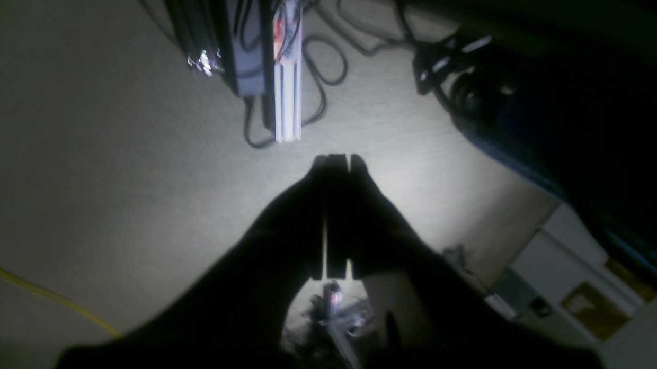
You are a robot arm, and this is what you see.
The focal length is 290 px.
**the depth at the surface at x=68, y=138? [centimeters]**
It's roughly 54 centimeters from the lens.

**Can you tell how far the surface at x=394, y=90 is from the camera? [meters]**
Around 0.76 meters.

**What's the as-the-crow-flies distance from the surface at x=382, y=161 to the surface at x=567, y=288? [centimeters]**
About 229 centimeters.

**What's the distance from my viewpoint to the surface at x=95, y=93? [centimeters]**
The depth is 51 centimeters.

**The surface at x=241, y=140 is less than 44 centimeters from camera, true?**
No.

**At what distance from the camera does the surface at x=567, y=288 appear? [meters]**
It's about 2.17 meters away.

